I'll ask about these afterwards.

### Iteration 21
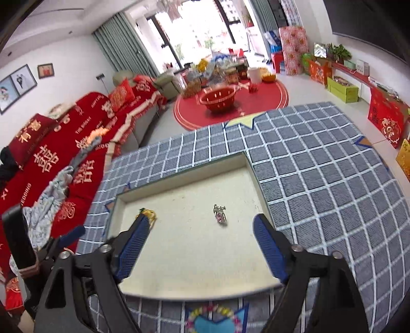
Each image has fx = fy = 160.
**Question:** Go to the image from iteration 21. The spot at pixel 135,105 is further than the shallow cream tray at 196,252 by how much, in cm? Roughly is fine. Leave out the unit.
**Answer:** 135

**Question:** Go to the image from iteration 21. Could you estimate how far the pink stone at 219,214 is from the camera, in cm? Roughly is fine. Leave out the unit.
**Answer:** 22


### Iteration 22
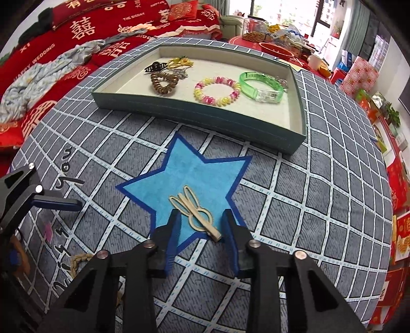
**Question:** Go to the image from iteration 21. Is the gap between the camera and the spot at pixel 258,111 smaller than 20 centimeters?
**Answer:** no

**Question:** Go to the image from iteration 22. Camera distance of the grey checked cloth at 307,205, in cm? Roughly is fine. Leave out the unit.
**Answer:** 13


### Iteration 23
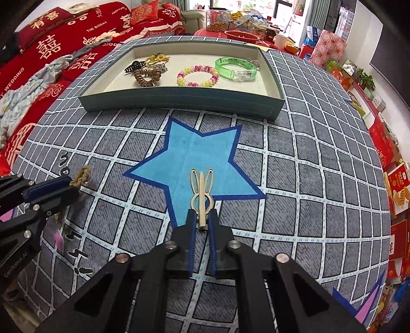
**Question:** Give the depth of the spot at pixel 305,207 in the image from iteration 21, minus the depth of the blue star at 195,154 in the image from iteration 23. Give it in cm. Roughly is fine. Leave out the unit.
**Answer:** 3

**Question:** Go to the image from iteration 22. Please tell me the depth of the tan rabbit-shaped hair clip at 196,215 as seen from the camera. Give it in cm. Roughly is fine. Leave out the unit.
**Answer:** 13

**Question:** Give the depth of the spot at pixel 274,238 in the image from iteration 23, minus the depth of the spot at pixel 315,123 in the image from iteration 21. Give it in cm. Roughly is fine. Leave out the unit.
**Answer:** -16

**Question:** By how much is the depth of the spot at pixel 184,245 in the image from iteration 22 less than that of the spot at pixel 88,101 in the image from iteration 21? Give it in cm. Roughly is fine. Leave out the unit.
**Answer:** 141

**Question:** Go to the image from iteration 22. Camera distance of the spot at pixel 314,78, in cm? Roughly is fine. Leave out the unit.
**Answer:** 28

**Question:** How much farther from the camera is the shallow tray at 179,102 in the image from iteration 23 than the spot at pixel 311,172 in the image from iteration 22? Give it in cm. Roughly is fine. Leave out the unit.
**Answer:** 3

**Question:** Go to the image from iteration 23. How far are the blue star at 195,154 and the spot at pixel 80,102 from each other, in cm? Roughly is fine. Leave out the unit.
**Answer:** 26

